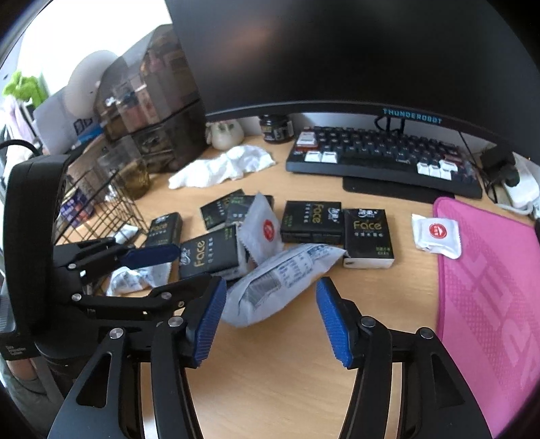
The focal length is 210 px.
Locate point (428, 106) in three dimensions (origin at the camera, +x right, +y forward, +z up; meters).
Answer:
(0.171, 0.153, 0.125)

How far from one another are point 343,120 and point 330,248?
0.294 metres

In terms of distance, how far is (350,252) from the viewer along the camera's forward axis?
175mm

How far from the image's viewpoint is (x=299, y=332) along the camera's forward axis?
6.07 inches

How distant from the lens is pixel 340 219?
201 mm

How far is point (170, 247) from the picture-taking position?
0.593ft

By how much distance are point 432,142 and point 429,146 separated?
0.059 ft

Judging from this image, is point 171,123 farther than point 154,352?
Yes

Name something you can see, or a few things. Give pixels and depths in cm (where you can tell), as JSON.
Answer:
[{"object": "white sachet", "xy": [436, 233], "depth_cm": 16.3}, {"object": "pale printed plastic packet", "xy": [280, 277], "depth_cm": 15.2}, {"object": "pink mat", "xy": [491, 287]}, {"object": "black wire basket", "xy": [97, 209]}]

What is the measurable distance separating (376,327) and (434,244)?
0.494 feet

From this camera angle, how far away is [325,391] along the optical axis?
0.372 ft

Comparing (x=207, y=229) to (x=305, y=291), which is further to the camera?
(x=207, y=229)

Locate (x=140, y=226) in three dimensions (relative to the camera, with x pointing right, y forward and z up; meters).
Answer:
(-0.221, 0.307, -0.010)

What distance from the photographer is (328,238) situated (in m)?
0.196

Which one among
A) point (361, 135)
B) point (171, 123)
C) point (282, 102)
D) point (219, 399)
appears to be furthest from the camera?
point (171, 123)

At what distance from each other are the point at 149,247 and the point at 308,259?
0.140 m

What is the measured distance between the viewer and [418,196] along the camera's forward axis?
0.222 m

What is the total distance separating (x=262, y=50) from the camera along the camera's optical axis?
179 mm
